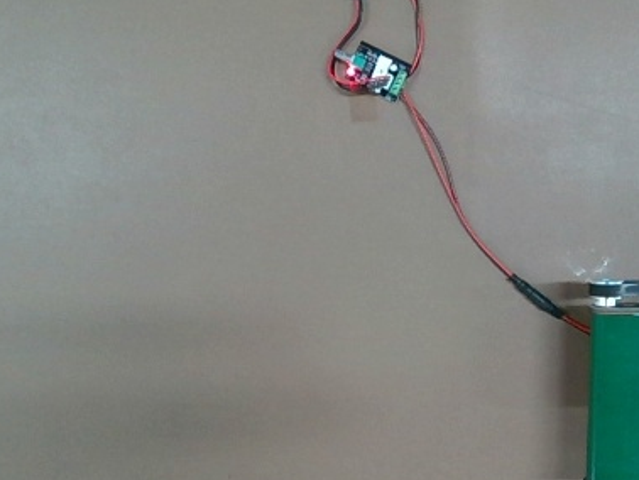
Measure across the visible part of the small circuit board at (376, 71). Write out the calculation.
Physical span ≈ 5.2 cm
Endpoints: (348, 57), (403, 84)
Span in the image = sqrt((403 - 348)^2 + (84 - 57)^2) = 61 px
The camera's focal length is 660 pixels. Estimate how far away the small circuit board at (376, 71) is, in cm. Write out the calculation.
Distance = focal length * physical span / span in the image = 660 * 5.2 / 61 = 56.3 cm
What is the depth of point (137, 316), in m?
0.603
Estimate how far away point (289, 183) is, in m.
0.586
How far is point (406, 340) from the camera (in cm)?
60.5
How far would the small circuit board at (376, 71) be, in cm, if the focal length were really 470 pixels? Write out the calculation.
Distance = focal length * physical span / span in the image = 470 * 5.2 / 61 = 40.1 cm
